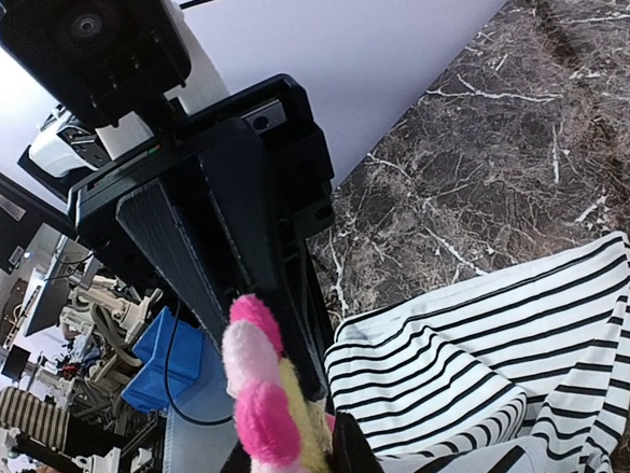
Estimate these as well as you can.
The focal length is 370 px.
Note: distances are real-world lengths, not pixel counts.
point (81,341) distance from point (589,423) - 146.7 in
closer to camera (point (267,123) vs point (589,423)) - point (267,123)
distance camera to point (302,357) - 3.7 in
depth reading for point (344,166) - 27.7 in
point (70,334) depth value - 117.2 in
depth to point (81,341) - 114.4 in
